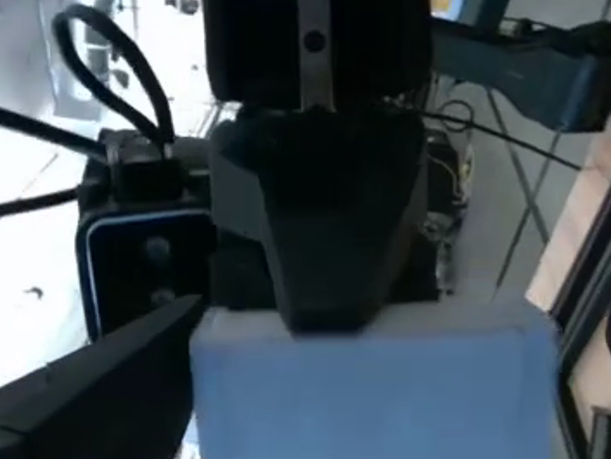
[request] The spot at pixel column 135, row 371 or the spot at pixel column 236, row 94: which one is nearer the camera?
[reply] Between the spot at pixel column 236, row 94 and the spot at pixel column 135, row 371, the nearer to the camera turns out to be the spot at pixel column 135, row 371.
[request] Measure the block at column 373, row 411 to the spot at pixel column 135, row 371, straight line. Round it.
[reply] The Euclidean distance from the block at column 373, row 411 to the spot at pixel column 135, row 371 measures 4 cm.
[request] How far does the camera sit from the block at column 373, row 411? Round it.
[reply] Relative to the camera, the block at column 373, row 411 sits at a depth of 9 cm.
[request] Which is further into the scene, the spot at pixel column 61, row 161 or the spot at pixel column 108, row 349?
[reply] Of the spot at pixel column 61, row 161 and the spot at pixel column 108, row 349, the one with the larger depth is the spot at pixel column 61, row 161.
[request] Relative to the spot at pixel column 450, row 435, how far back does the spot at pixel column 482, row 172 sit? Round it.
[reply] The depth of the spot at pixel column 482, row 172 exceeds that of the spot at pixel column 450, row 435 by 373 cm.
